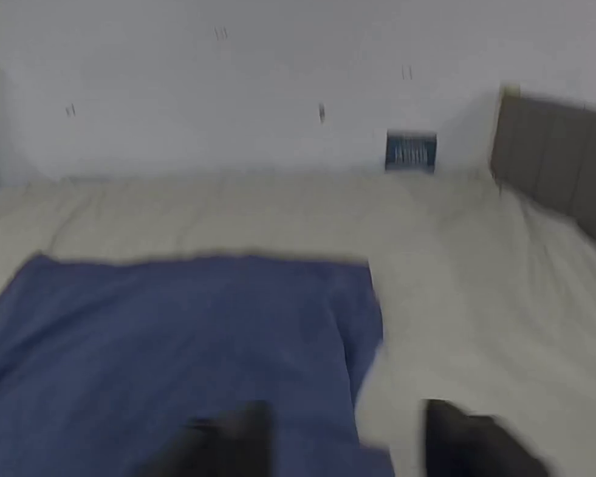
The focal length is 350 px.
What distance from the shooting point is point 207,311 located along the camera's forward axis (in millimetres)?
434

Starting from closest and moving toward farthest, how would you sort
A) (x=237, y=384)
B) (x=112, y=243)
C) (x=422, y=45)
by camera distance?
(x=237, y=384)
(x=112, y=243)
(x=422, y=45)

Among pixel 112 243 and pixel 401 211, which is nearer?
pixel 112 243

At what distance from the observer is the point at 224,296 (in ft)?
1.500

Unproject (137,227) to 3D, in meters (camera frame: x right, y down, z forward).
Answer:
(-0.348, -0.026, 0.700)

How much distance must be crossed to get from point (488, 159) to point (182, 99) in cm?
107.8

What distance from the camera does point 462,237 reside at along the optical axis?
592 millimetres

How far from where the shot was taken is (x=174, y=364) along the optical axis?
1.189ft

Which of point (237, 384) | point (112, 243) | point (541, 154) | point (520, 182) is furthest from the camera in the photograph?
point (520, 182)

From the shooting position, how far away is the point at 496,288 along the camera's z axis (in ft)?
1.471

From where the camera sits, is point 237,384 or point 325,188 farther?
point 325,188

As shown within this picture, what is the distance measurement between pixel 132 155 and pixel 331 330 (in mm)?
1143

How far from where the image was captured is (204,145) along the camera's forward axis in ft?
3.856

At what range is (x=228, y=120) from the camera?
113.3 centimetres

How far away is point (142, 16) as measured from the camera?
3.222 ft

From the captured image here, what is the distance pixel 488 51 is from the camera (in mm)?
946

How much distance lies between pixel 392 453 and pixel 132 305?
0.380 m

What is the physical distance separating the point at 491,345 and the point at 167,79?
3.975 feet

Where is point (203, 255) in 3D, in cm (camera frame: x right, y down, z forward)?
(-15.8, 2.7, 56.7)

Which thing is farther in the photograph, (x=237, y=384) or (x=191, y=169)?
(x=191, y=169)

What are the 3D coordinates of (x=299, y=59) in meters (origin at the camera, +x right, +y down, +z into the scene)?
(-0.010, -0.581, 1.031)

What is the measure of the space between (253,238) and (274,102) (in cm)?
64.9

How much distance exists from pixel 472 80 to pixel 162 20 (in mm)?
1084
